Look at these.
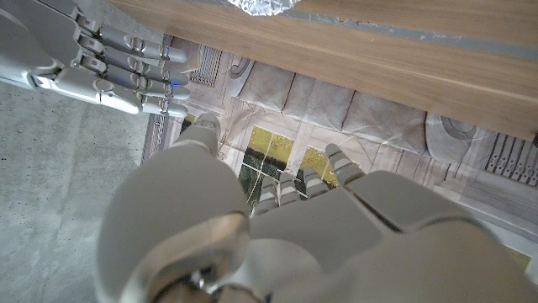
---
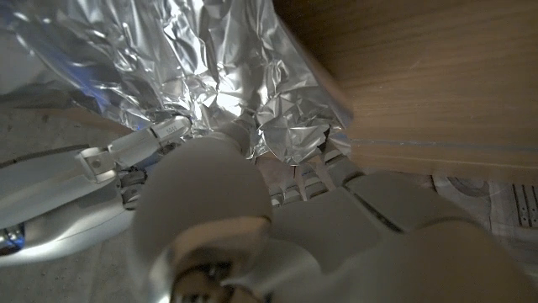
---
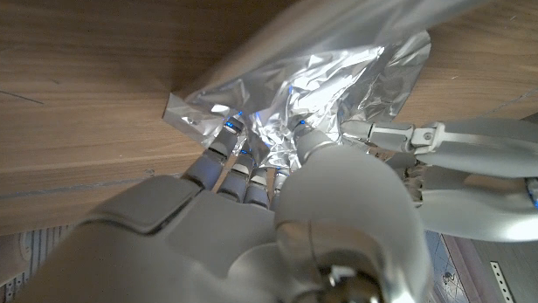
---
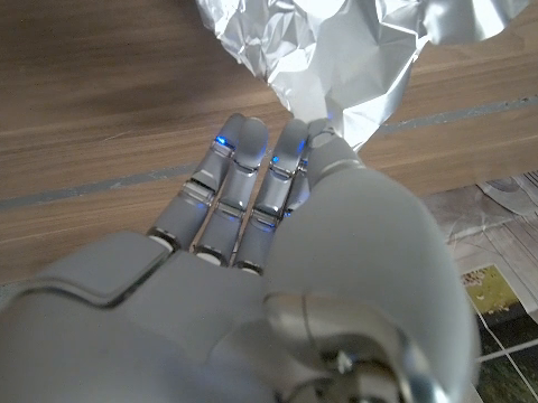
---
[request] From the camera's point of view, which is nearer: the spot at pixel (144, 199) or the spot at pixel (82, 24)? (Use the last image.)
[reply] the spot at pixel (82, 24)
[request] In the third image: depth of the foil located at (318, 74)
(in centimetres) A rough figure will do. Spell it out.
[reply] thirteen centimetres
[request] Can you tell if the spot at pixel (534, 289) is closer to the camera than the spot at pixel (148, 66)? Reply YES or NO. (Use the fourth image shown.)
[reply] NO
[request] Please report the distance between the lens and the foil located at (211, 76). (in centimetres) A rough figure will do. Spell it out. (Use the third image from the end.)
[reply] thirteen centimetres
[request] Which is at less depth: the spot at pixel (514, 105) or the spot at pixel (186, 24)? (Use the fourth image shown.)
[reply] the spot at pixel (186, 24)
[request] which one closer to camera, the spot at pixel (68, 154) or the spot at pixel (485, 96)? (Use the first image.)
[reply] the spot at pixel (485, 96)
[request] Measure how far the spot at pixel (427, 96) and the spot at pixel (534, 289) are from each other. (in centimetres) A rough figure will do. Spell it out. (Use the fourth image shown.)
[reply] forty-five centimetres
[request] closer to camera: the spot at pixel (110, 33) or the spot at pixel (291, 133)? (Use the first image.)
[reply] the spot at pixel (110, 33)
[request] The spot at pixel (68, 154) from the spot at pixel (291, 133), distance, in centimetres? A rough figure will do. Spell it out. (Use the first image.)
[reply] eighty-eight centimetres
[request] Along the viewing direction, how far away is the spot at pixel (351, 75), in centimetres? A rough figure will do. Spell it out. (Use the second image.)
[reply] fifteen centimetres
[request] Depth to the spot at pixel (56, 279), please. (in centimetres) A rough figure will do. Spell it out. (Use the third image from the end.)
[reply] sixty-five centimetres
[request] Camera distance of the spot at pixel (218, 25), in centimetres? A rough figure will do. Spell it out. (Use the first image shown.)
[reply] forty-seven centimetres
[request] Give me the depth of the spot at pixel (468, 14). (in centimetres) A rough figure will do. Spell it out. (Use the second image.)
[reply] nine centimetres
